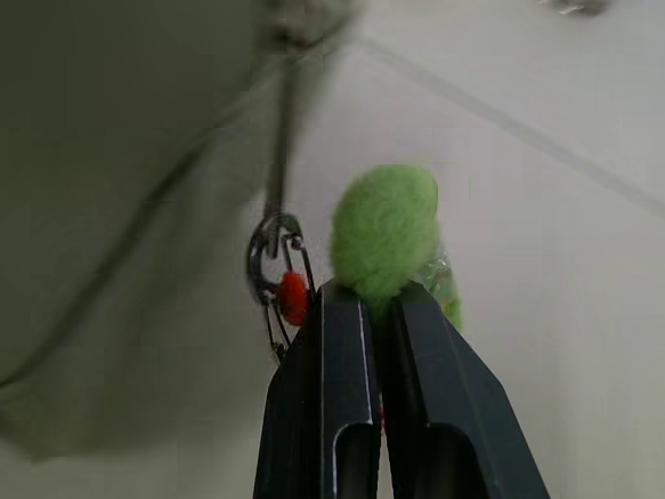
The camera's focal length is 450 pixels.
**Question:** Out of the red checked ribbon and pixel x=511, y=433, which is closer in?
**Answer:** not in view

**Question:** Need depth of the small fuzzy lime-green plush keychain from the camera. I need it in millimetres. Roughly is fine. Digits only.
**Answer:** 85

